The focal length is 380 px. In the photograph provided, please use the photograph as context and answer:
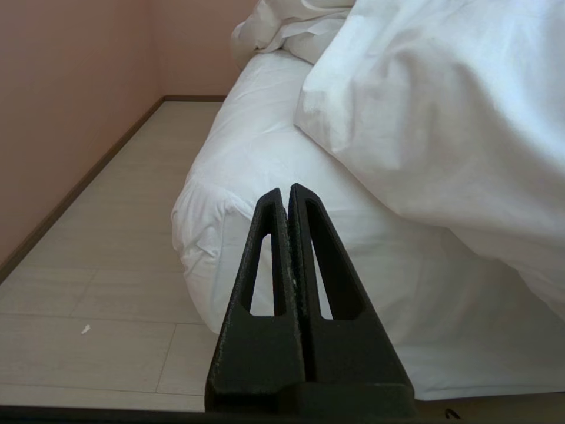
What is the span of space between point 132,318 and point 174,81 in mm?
2007

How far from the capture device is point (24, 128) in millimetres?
1178

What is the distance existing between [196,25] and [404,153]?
2.362 metres

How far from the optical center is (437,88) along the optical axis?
0.358 meters

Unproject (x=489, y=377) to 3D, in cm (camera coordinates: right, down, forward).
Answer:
(27.5, 22.1, 52.6)

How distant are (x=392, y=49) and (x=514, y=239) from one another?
252mm

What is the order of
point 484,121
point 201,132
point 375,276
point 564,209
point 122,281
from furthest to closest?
point 201,132, point 122,281, point 375,276, point 484,121, point 564,209

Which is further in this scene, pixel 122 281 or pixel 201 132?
pixel 201 132

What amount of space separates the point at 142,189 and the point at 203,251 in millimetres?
1199

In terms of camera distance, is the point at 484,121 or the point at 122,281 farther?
the point at 122,281

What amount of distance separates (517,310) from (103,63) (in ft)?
6.015

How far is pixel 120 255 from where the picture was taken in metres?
1.200

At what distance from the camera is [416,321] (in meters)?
0.510

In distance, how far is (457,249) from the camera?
1.518 ft

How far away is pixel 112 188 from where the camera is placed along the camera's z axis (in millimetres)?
1571

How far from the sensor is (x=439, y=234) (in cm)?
45.8

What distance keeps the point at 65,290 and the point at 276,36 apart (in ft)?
3.184

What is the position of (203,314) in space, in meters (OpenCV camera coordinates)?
(-0.118, 0.153, 0.559)

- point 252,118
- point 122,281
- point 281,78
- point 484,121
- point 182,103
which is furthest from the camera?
point 182,103

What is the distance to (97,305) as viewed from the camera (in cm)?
101.4

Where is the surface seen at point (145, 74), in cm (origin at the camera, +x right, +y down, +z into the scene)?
(-83.0, -83.0, 225.5)

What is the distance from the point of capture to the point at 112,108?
71.50 inches

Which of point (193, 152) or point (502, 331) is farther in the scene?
point (193, 152)
